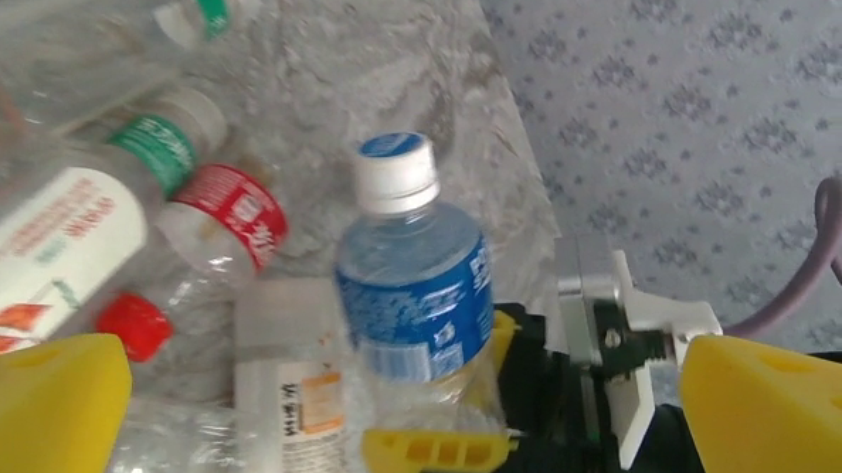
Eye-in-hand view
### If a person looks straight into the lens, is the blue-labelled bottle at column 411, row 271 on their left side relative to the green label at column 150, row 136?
yes

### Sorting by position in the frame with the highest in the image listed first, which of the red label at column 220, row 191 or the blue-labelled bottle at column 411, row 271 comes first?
the red label

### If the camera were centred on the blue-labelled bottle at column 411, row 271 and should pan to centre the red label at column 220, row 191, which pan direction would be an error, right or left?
right

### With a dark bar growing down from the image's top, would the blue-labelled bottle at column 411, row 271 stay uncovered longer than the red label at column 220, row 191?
yes

